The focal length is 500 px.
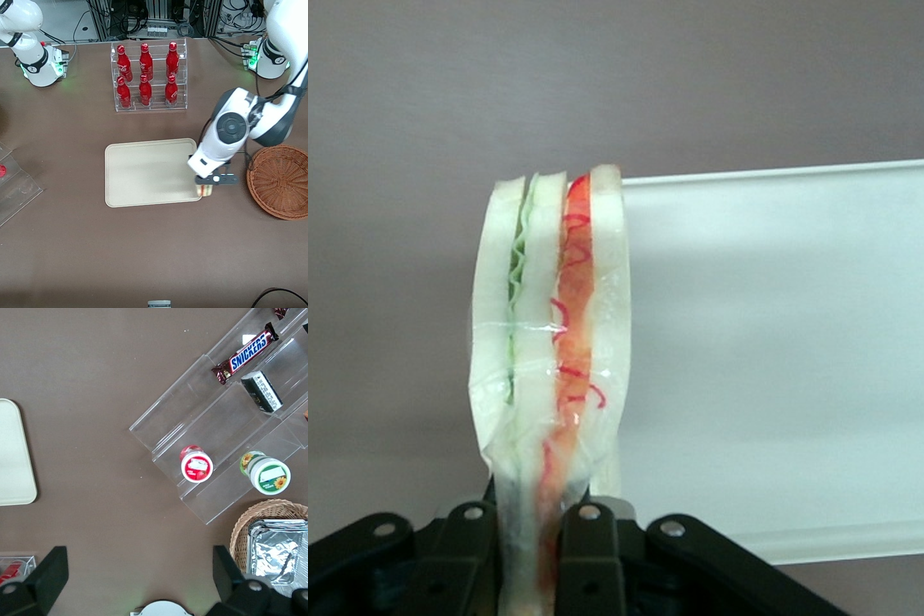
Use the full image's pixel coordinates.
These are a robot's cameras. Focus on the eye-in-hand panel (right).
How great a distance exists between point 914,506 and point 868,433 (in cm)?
7.1

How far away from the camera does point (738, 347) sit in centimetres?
31.7

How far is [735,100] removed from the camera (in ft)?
0.927

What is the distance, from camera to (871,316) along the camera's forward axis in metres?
0.320

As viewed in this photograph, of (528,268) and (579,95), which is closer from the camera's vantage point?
(528,268)

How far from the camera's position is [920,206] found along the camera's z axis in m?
0.306

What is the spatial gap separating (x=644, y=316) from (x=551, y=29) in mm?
168

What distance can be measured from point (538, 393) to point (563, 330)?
2.0cm

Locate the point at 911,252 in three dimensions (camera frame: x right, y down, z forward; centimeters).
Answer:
(17.8, -3.4, 31.2)

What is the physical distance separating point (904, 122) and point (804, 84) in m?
0.062

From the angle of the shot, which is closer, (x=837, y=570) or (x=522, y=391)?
(x=522, y=391)

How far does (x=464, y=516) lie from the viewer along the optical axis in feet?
0.369

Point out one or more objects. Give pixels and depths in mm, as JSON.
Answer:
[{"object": "wrapped sandwich", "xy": [550, 372], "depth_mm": 134}]

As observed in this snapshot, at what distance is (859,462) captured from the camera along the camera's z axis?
346 millimetres

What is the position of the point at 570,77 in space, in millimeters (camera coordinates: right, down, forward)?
(-25, -126, 271)

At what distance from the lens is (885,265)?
0.313 meters

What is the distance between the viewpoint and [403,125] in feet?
0.879
